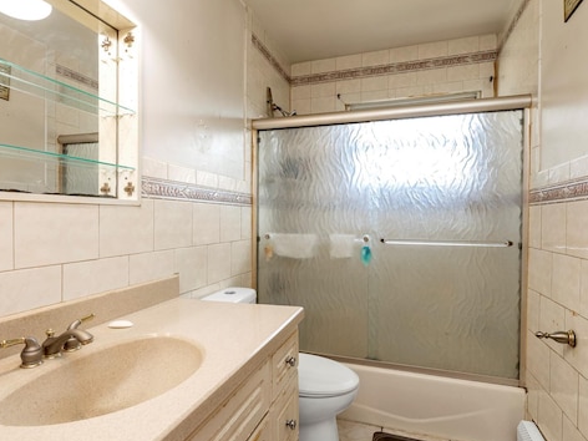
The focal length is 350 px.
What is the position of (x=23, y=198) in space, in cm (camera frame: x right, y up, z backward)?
(-65, 5, -80)

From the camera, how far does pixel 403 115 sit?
1857 millimetres

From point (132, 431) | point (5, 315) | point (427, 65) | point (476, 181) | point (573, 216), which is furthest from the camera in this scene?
point (427, 65)

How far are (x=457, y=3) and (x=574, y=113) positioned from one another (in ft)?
4.07

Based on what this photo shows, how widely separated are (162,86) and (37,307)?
0.87 meters

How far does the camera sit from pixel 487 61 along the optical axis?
2.47 metres

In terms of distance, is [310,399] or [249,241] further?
[249,241]

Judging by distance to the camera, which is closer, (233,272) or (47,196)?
(47,196)

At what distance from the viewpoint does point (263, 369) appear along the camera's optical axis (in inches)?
34.7

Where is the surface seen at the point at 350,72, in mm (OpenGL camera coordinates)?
(447, 1181, -2766)

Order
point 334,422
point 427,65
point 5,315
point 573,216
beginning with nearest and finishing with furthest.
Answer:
point 5,315, point 573,216, point 334,422, point 427,65

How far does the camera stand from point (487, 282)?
1.80 meters

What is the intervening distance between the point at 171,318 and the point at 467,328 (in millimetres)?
1507

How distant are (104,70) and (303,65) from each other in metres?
2.06

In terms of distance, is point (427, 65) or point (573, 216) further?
point (427, 65)

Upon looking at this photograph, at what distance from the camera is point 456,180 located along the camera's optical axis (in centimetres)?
182

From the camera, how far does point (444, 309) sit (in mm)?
1858

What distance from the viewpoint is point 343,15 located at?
2.20 m

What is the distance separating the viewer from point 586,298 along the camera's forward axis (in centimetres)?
116

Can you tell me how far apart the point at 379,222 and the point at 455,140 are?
57 cm

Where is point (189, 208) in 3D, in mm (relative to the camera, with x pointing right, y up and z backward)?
(-449, 51, -1460)

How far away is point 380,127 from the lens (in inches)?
75.6

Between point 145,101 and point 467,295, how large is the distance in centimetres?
175
